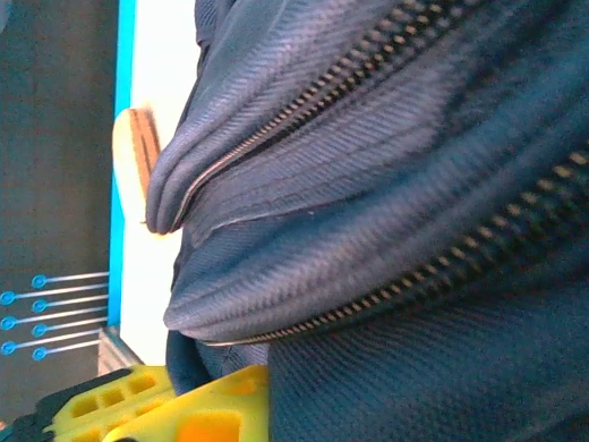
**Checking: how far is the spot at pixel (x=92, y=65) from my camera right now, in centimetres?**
approximately 58 centimetres

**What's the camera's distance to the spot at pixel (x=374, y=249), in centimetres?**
approximately 6 centimetres

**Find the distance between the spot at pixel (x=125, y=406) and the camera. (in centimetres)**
approximately 17 centimetres

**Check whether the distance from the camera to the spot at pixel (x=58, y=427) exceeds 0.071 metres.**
yep

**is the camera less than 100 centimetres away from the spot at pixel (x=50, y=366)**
yep

